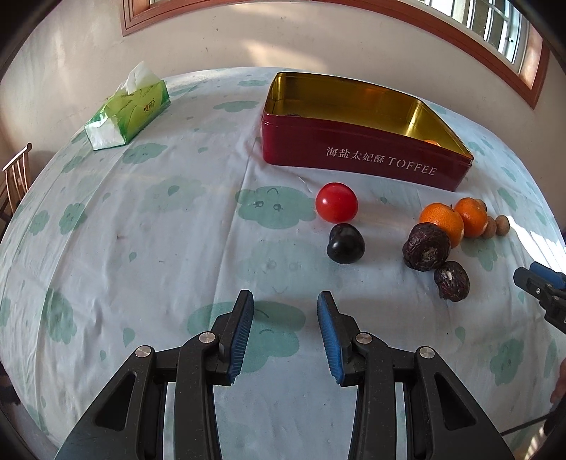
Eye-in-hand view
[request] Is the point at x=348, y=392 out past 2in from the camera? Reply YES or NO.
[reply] YES
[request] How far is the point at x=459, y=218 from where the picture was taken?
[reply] 5.2in
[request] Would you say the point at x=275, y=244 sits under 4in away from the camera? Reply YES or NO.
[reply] NO
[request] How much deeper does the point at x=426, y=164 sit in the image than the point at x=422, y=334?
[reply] 2.3in
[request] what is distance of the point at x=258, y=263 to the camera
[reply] 5.6in
